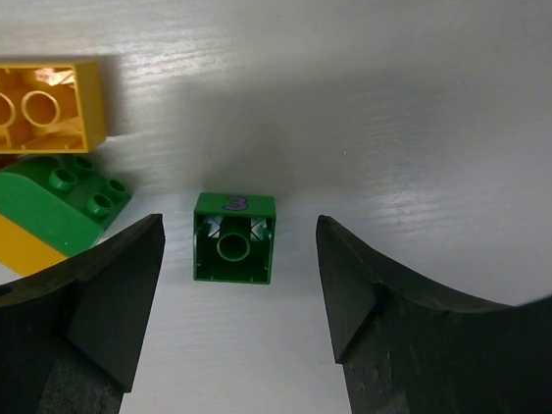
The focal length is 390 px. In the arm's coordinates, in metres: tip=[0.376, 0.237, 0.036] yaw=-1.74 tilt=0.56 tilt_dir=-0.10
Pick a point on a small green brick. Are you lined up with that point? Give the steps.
Small green brick: at (233, 236)
Spot straight below the gripper: (238, 225)
Gap right in the image ≈ -0.003 m
Gap up in the image ≈ -0.007 m
Image right, in the arm's axes = (cos(yaw), sin(yaw)) = (cos(-1.74), sin(-1.74)) = (-0.168, -0.986)
Image up, in the arm's axes = (-sin(yaw), cos(yaw)) = (0.986, -0.168)
Move = gap right × image right + gap up × image up = -0.003 × (-0.168, -0.986) + (-0.007) × (0.986, -0.168) = (-0.006, 0.004) m
Target = tip + move = (0.376, 0.237) + (-0.006, 0.004) = (0.370, 0.241) m
Distance to move = √((-0.006)² + 0.004²) = 0.007 m
Lined up (within 0.02 m)? 0.007 < 0.02, so yes
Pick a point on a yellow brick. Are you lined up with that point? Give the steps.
Yellow brick: at (14, 109)
Spot straight below the gripper: (238, 225)
Gap right in the image ≈ -0.078 m
Gap up in the image ≈ 0.045 m
Image right, in the arm's axes = (cos(yaw), sin(yaw)) = (cos(-1.74), sin(-1.74)) = (-0.168, -0.986)
Image up, in the arm's axes = (-sin(yaw), cos(yaw)) = (0.986, -0.168)
Move = gap right × image right + gap up × image up = -0.078 × (-0.168, -0.986) + 0.045 × (0.986, -0.168) = (0.057, 0.069) m
Target = tip + move = (0.376, 0.237) + (0.057, 0.069) = (0.433, 0.306) m
Distance to move = √(0.057² + 0.069²) = 0.089 m
Lined up (within 0.02 m)? 0.089 ≥ 0.02, so no
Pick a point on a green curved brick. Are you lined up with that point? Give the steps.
Green curved brick: at (43, 204)
Spot straight below the gripper: (238, 225)
Gap right in the image ≈ -0.068 m
Gap up in the image ≈ 0.013 m
Image right, in the arm's axes = (cos(yaw), sin(yaw)) = (cos(-1.74), sin(-1.74)) = (-0.168, -0.986)
Image up, in the arm's axes = (-sin(yaw), cos(yaw)) = (0.986, -0.168)
Move = gap right × image right + gap up × image up = -0.068 × (-0.168, -0.986) + 0.013 × (0.986, -0.168) = (0.024, 0.065) m
Target = tip + move = (0.376, 0.237) + (0.024, 0.065) = (0.400, 0.302) m
Distance to move = √(0.024² + 0.065²) = 0.069 m
Lined up (within 0.02 m)? 0.069 ≥ 0.02, so no
